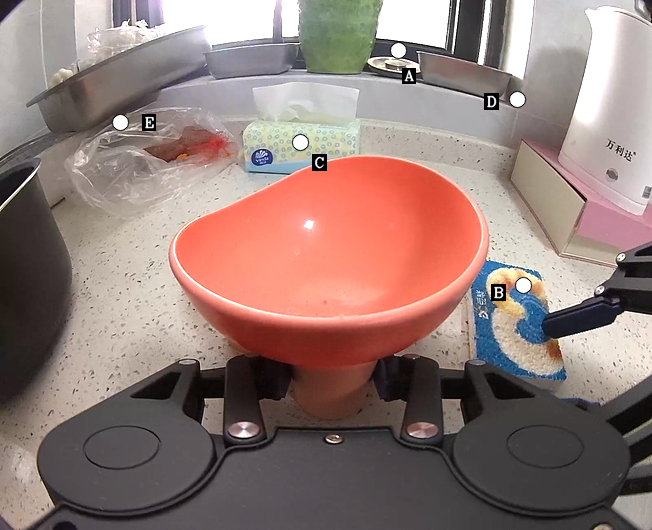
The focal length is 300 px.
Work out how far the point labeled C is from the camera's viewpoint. about 12.5 in
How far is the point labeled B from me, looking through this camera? about 8.2 in
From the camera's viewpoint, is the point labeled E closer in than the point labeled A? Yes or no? yes
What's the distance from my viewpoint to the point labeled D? about 12.8 in
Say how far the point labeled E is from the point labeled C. about 9.4 in
